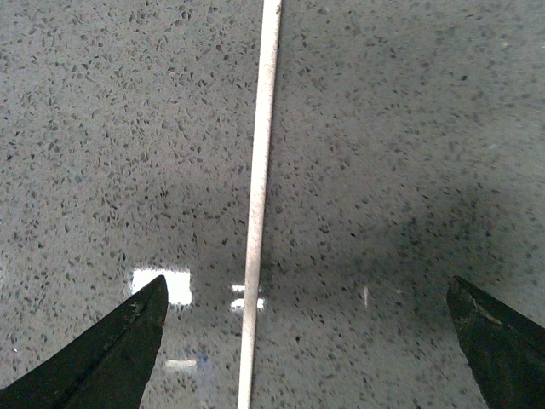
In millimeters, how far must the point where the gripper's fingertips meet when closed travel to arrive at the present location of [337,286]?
46

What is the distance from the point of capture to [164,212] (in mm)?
141

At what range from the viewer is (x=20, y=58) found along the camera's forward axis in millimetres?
141

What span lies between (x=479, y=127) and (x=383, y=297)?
0.261 ft

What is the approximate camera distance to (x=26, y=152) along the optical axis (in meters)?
0.143

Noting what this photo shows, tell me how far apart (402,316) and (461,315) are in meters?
0.049

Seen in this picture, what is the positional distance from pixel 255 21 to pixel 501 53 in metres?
0.100

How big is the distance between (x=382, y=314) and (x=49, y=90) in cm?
16.8

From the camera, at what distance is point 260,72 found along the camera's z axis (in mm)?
136

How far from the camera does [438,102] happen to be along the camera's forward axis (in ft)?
0.446

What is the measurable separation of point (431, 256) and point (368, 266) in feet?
0.085

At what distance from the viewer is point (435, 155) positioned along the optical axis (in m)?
0.137

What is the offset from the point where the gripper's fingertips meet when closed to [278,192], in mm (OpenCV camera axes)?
(-5, -29, 39)

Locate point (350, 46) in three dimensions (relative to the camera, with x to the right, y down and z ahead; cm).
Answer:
(3.1, -6.5, 13.6)

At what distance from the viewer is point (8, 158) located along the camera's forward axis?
0.143 metres

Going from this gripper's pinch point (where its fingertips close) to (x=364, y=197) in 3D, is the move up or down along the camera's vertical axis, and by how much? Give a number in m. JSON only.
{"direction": "up", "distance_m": 0.027}

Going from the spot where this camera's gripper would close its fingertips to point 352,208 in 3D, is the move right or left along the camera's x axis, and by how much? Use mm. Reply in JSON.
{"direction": "right", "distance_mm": 25}

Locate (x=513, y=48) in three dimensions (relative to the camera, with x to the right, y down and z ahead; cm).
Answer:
(9.6, -6.4, 13.4)

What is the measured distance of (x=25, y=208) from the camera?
0.144 metres

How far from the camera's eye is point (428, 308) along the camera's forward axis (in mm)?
140

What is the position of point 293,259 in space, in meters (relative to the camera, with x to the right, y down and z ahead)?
(0.009, 0.021, 0.141)

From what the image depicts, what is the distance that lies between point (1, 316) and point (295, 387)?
13.0 cm
